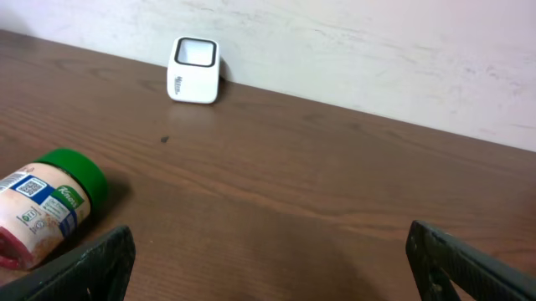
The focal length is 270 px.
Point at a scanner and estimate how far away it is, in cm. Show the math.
Pixel: (193, 69)
Opposite edges: (167, 70), (219, 70)
Apparent size = 219 - 167 = 52 px
Physical size: about 8.9 cm
Distance from the camera = focal length * physical size / apparent size = 270 * 8.9 / 52 = 46.2 cm
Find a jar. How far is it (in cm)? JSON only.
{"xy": [45, 213], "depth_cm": 20.1}
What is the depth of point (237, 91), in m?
0.564
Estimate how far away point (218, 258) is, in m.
0.251
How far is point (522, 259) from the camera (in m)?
0.307
